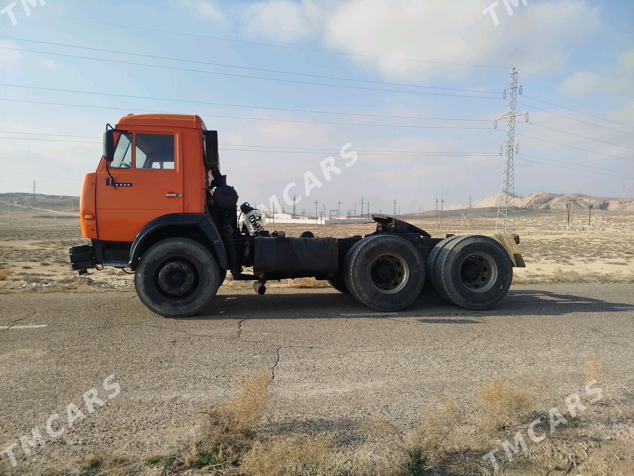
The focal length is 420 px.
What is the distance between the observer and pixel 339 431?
121 inches

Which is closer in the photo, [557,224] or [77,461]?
[77,461]

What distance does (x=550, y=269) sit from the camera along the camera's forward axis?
615 inches

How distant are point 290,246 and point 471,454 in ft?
16.2

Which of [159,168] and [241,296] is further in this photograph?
[241,296]

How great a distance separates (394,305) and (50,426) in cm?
537

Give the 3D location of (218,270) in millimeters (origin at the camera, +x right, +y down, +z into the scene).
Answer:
(-1631, 540, 6969)

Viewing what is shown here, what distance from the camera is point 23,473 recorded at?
2.60 m

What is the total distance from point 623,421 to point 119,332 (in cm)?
563

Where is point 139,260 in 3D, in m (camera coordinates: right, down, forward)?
(-2.84, 0.35, 6.73)

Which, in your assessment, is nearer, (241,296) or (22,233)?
(241,296)

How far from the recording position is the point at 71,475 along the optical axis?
2.57m

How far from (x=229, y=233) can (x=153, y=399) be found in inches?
158

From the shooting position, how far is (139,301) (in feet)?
25.5

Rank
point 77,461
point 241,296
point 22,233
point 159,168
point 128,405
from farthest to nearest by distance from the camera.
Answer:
point 22,233
point 241,296
point 159,168
point 128,405
point 77,461

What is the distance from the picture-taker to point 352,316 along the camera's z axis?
6.88 meters

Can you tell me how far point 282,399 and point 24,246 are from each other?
91.6 feet

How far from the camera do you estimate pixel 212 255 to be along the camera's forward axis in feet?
23.0

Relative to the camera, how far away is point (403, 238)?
801cm

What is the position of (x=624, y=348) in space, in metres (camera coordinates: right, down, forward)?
(3.82, 1.37, 5.21)

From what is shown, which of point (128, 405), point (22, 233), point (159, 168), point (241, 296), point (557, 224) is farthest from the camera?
point (557, 224)

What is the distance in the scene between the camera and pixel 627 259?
816 inches

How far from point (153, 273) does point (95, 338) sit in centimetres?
150
